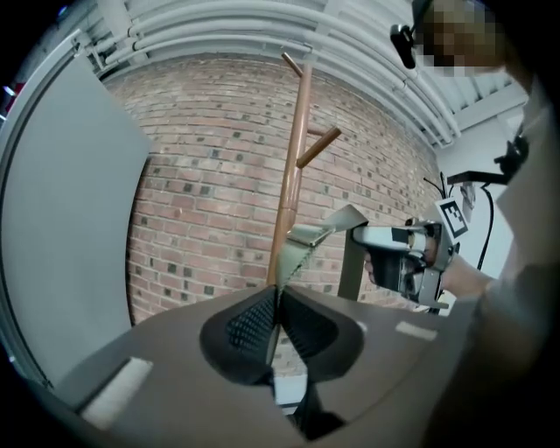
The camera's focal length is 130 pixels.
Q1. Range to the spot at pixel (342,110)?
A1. 66.5 cm

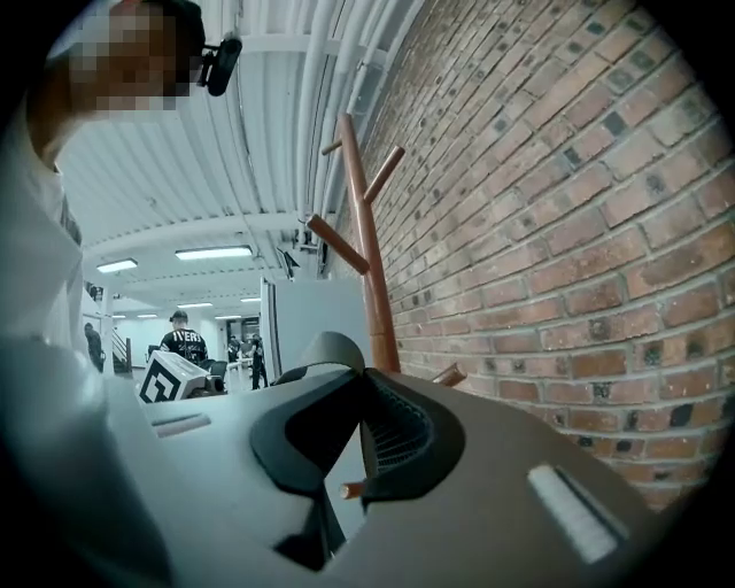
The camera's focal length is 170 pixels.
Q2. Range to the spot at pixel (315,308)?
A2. 74.0 cm

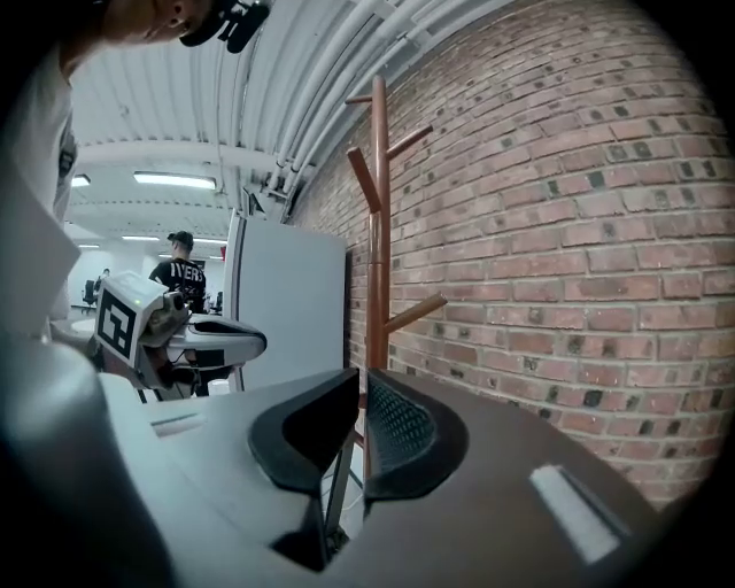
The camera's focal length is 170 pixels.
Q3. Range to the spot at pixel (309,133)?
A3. 107.1 cm

